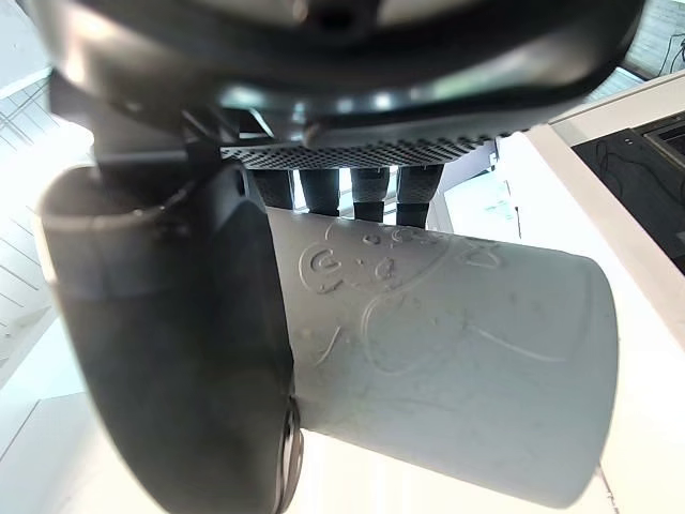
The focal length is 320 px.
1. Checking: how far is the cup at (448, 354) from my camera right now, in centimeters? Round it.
Around 8 cm
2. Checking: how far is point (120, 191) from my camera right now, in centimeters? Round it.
Around 4 cm
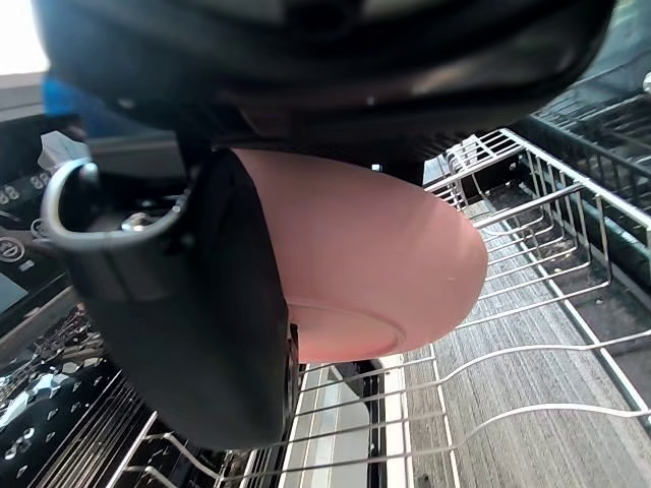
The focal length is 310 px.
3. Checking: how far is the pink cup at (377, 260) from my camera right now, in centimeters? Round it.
Around 9 cm
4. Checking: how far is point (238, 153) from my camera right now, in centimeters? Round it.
Around 7 cm
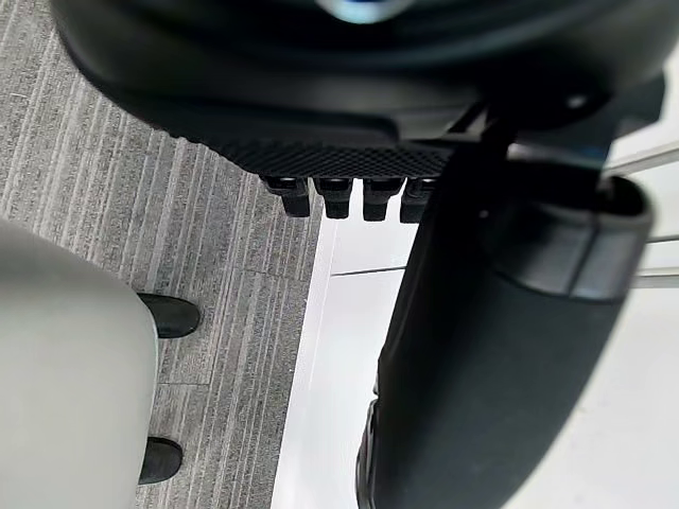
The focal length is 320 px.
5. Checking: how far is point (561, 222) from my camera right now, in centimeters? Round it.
Around 4 cm
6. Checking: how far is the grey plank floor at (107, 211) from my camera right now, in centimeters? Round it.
Around 51 cm
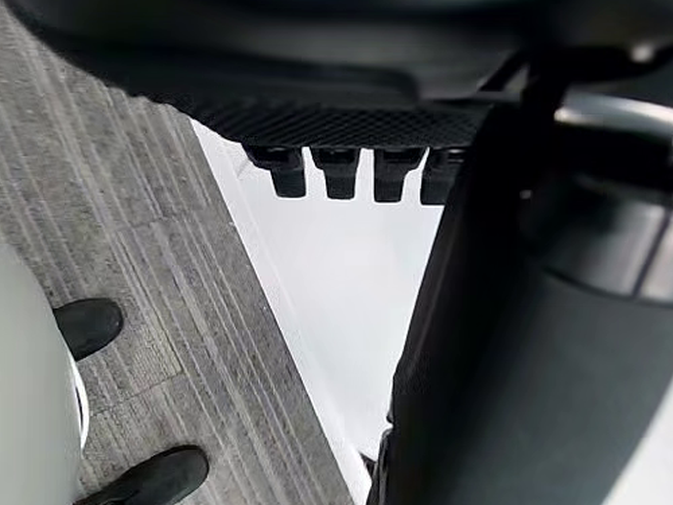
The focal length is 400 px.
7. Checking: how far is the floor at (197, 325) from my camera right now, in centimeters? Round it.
Around 60 cm
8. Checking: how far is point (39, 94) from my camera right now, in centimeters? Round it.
Around 55 cm
